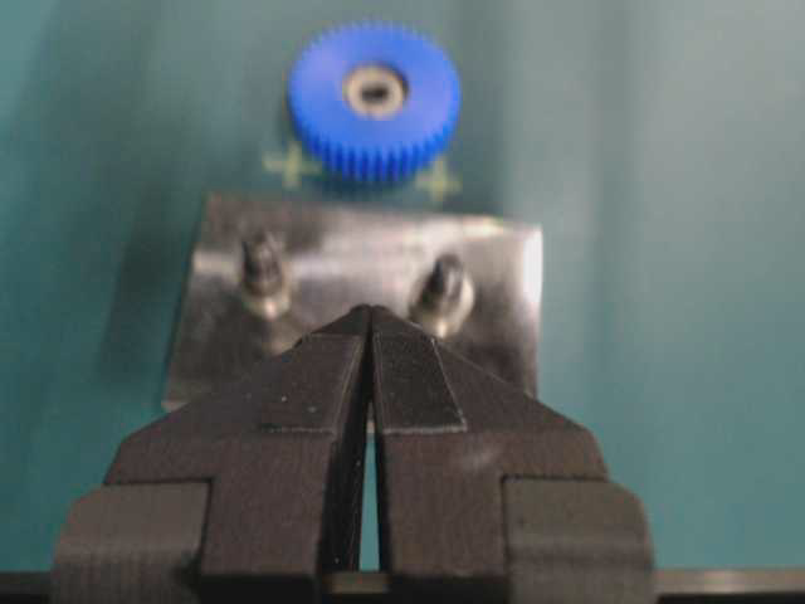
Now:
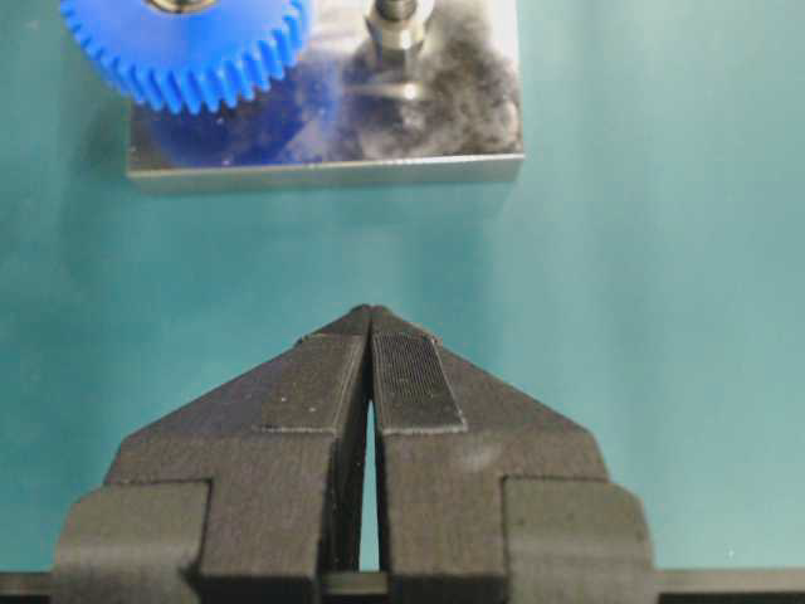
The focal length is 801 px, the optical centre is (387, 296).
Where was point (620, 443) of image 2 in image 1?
out of view
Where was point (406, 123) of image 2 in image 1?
hidden
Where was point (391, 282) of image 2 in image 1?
hidden
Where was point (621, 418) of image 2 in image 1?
out of view
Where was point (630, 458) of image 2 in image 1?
out of view
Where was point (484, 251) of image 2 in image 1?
hidden
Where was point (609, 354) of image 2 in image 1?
out of view
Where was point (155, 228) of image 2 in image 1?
hidden
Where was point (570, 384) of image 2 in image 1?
out of view
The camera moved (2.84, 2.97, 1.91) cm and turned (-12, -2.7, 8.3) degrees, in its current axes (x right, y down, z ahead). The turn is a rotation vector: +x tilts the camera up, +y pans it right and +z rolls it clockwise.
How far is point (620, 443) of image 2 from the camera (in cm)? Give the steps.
In image 1: out of view, so can't triangulate
Depth by eye ≈ 29.5 cm
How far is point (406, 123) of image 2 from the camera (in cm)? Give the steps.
In image 1: hidden, so can't triangulate
Depth by eye ≈ 30.0 cm
